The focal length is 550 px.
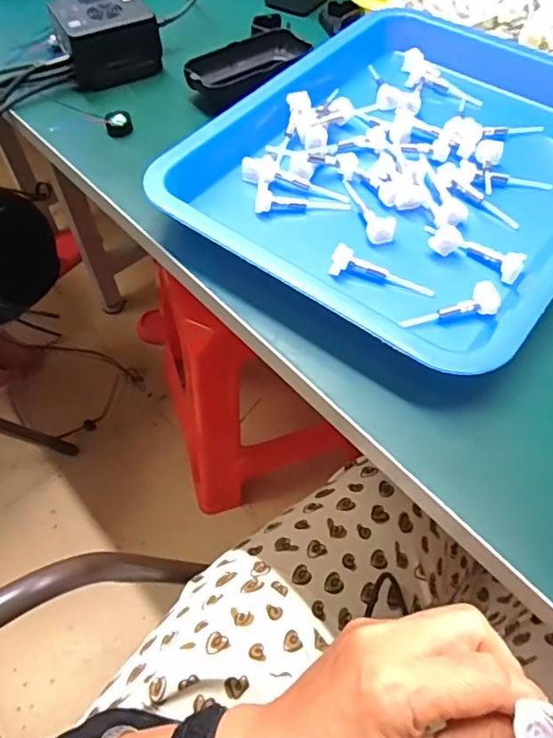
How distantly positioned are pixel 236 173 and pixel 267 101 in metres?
0.069

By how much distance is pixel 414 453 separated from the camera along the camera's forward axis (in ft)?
0.955

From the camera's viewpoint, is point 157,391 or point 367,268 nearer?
point 367,268

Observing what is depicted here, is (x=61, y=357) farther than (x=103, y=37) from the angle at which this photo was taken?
Yes

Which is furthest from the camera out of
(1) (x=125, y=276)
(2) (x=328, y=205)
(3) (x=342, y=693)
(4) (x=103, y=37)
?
(1) (x=125, y=276)

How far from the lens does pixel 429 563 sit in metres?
0.529

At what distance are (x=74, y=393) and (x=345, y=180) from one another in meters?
0.877

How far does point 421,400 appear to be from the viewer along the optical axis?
12.24 inches

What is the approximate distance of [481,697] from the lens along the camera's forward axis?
215 mm

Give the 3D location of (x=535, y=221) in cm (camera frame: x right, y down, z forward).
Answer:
(18.0, -10.2, 38.4)

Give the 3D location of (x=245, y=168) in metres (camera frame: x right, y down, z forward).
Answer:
(-0.023, -0.147, 0.401)

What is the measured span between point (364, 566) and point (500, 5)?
0.512 m

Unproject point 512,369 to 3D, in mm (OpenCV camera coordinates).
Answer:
(138, 0, 325)

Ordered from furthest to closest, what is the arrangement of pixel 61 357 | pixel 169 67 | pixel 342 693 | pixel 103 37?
pixel 61 357, pixel 169 67, pixel 103 37, pixel 342 693

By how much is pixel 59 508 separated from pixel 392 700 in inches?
38.38

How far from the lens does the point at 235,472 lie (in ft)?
3.104

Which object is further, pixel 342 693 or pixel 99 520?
pixel 99 520

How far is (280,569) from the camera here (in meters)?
0.477

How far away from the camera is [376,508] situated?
0.529 metres

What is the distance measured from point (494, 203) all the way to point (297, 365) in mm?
198

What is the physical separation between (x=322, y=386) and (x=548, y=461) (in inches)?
4.96

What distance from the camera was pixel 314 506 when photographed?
53.5cm

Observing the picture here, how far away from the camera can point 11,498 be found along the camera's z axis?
108.7cm
